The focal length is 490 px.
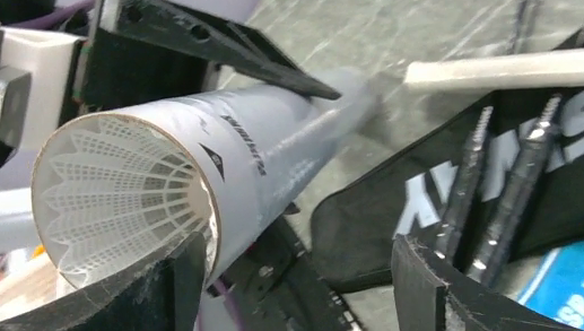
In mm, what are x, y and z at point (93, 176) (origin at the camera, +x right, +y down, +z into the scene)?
(-63, 4, 159)

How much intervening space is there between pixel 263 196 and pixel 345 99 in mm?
167

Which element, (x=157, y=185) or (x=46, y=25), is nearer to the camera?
(x=157, y=185)

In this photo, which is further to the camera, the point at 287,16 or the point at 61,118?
the point at 287,16

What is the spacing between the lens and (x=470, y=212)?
0.390m

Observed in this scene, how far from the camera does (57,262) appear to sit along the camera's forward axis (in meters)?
0.160

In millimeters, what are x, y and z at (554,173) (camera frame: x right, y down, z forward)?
(197, 6, 357)

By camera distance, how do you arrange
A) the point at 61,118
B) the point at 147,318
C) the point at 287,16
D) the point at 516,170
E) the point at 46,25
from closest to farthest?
the point at 147,318
the point at 61,118
the point at 46,25
the point at 516,170
the point at 287,16

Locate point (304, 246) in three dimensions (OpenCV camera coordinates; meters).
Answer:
(0.014, 0.088, 0.525)

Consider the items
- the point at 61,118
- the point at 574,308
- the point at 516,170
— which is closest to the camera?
the point at 61,118

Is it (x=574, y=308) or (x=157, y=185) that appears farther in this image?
(x=574, y=308)

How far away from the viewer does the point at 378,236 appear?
451 millimetres

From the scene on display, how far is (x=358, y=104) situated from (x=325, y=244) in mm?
178

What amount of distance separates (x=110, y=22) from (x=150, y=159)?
4.06 inches

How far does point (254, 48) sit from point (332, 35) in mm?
335

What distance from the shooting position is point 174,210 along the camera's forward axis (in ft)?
0.566

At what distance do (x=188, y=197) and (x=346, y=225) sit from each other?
0.323 metres

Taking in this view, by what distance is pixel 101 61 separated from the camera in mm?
246

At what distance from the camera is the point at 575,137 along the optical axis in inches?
13.85

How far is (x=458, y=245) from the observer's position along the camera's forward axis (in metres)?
0.385

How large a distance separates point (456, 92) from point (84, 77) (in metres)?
0.327

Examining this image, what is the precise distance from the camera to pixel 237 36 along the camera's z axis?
0.286 metres

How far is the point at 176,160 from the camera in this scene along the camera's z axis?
0.165 meters
